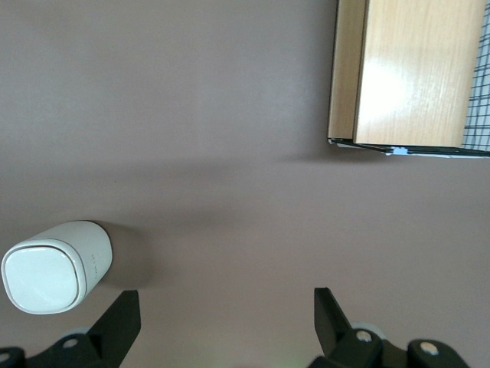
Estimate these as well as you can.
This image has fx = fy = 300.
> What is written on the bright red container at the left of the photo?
The container at the left is white rather than red, and any marking on it is too faint to read.
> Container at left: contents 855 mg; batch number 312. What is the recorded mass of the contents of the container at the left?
The recorded mass of the contents is 855 mg.
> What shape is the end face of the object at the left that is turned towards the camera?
It is a square with rounded corners.
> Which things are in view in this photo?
A white container, a light wood-coloured object with a grid-patterned area, and two black gripper fingers are visible on a plain surface.
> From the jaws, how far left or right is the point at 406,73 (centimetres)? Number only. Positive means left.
-22.7
